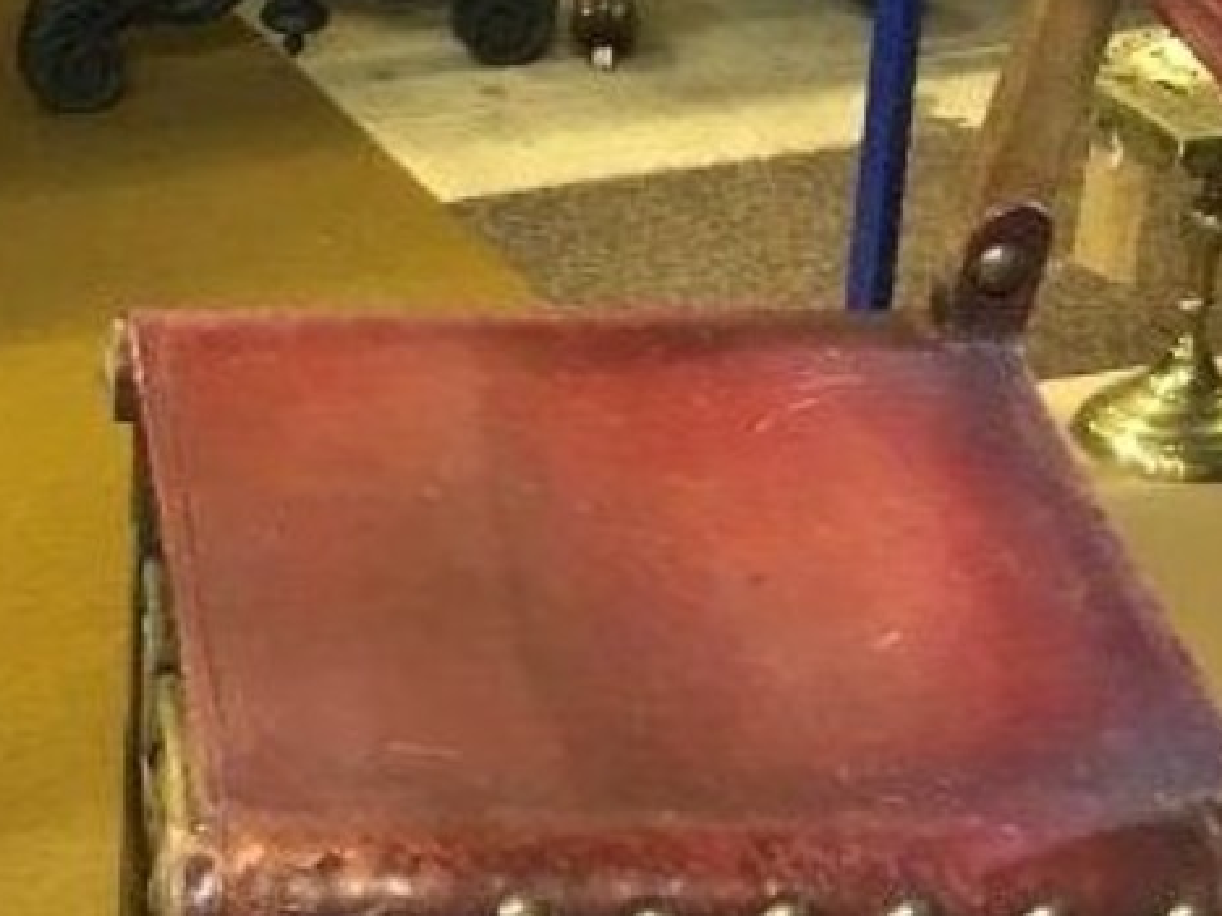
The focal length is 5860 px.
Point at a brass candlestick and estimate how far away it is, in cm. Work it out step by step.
Position in the image: (1184, 367)
Opposite edges: (1168, 30), (1189, 482)
Span in the image = sqrt((1189 - 1168)^2 + (482 - 30)^2) = 452 px
Real span ≈ 23.0 cm
Distance = focal length * real span / span in the image = 5860 * 23.0 / 452 = 298.2 cm
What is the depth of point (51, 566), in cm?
297.2
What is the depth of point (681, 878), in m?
2.020
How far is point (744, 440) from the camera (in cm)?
221.6
